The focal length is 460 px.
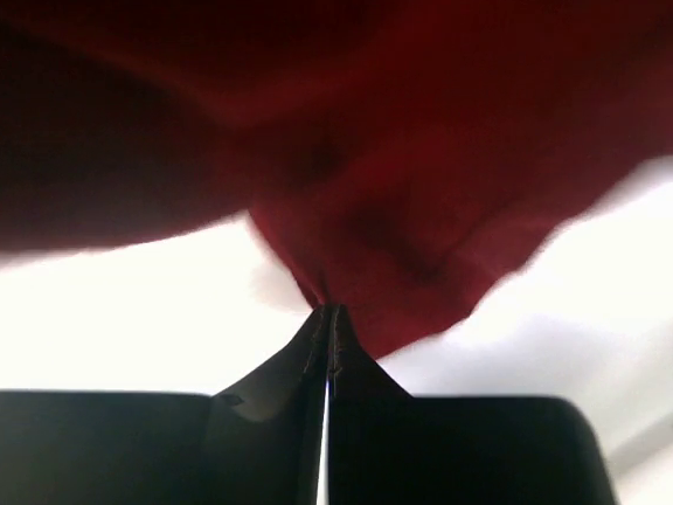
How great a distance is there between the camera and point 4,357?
0.628 ft

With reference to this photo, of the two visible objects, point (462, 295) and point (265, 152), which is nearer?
point (265, 152)

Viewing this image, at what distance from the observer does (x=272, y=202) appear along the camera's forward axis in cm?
18.8

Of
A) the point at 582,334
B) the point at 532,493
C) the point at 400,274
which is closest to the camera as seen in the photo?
the point at 532,493

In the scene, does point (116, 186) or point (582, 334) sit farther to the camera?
point (582, 334)

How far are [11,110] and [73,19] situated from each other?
0.04 meters

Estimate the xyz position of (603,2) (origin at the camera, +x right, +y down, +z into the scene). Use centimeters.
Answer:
(10.6, -9.9, 18.0)

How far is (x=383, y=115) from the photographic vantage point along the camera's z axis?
0.599ft

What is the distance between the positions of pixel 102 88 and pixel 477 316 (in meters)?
0.18

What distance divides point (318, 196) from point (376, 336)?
2.60 inches

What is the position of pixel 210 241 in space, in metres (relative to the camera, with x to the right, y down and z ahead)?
(-0.053, -0.005, 0.197)

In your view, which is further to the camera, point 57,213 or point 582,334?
point 582,334

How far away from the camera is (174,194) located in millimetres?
184

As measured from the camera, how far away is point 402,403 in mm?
33

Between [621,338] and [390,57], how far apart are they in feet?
0.59

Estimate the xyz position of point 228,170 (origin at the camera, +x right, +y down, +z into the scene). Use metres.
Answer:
(-0.042, -0.032, 0.182)

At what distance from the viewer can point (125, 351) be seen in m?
0.20

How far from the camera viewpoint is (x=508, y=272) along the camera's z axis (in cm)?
21.4

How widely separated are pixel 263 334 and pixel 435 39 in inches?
5.53

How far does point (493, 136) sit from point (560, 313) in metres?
0.10

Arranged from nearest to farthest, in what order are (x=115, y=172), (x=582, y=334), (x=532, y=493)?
(x=532, y=493)
(x=115, y=172)
(x=582, y=334)

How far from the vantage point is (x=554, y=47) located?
0.603ft

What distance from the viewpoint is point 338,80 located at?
0.17 m
